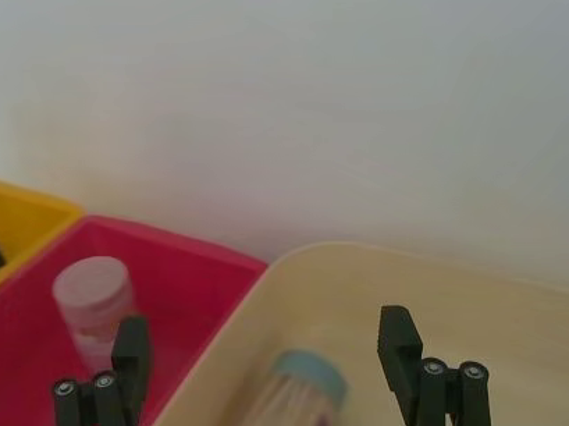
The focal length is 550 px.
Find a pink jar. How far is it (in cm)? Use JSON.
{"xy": [93, 294], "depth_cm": 35.3}
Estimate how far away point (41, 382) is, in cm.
39.7
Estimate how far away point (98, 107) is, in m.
0.49
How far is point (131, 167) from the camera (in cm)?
51.2
